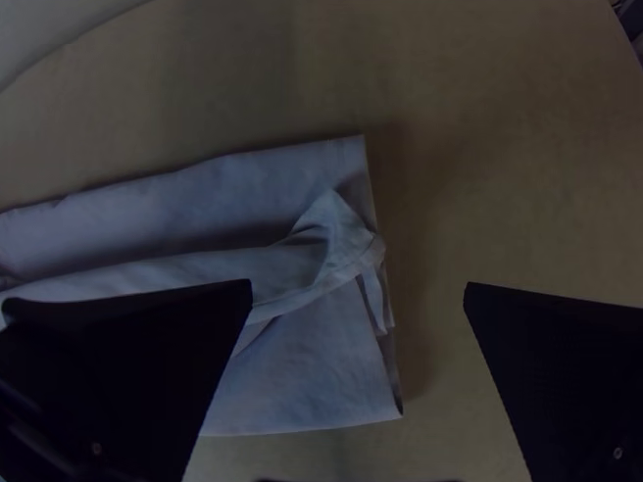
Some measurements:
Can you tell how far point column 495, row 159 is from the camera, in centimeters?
About 19.1 cm
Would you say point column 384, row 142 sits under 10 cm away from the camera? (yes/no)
No
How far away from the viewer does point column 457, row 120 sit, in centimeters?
About 19.6 cm
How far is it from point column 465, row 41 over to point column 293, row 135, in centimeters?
About 14.4 cm
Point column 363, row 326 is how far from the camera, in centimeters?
About 18.7 cm
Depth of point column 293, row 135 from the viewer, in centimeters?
About 20.9 cm
